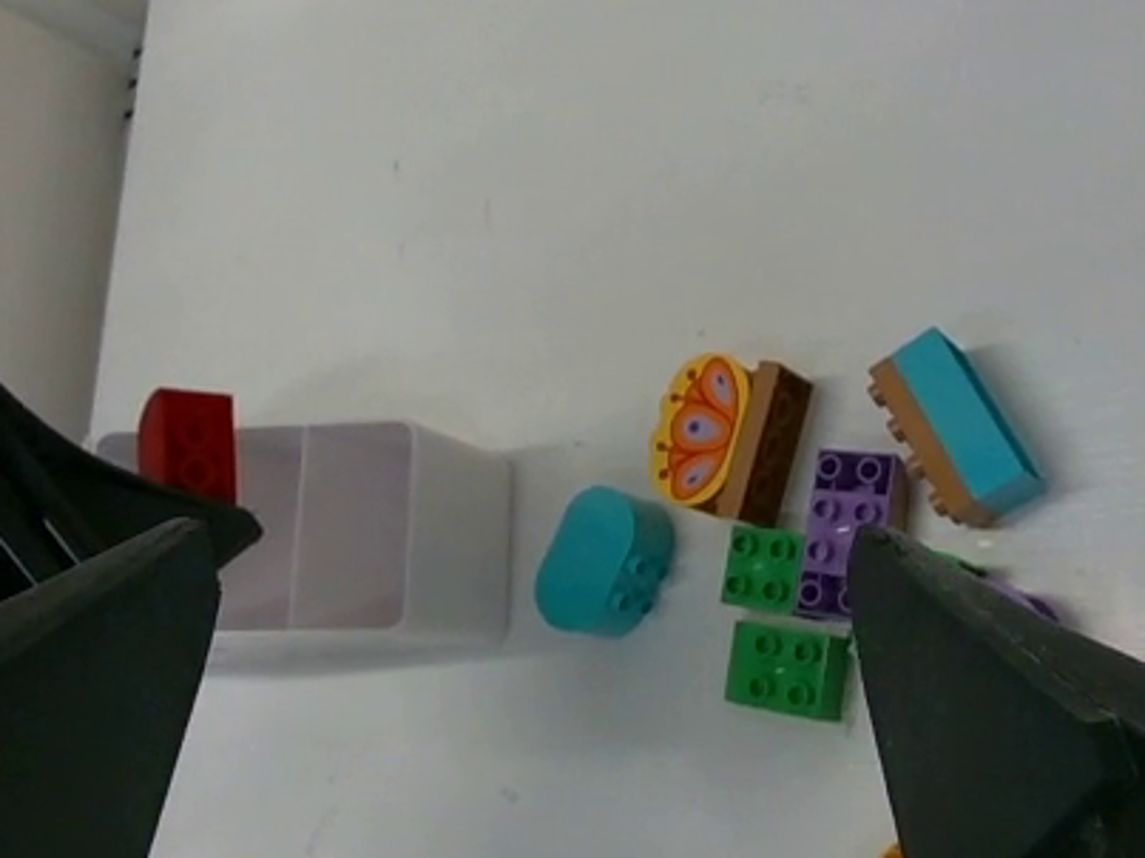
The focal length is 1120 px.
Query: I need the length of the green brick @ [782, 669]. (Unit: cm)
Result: 4.3
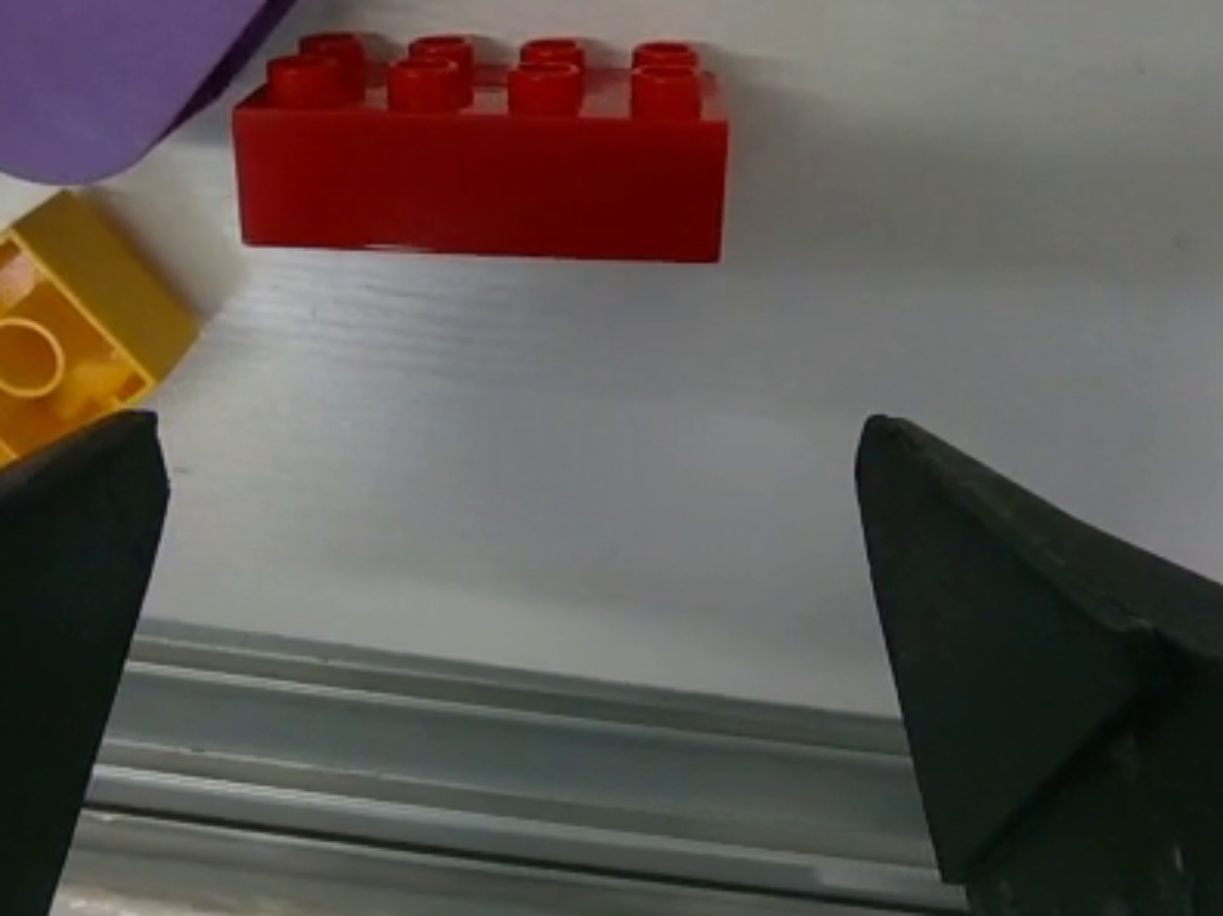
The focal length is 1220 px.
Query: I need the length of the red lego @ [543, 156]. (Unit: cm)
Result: 6.3
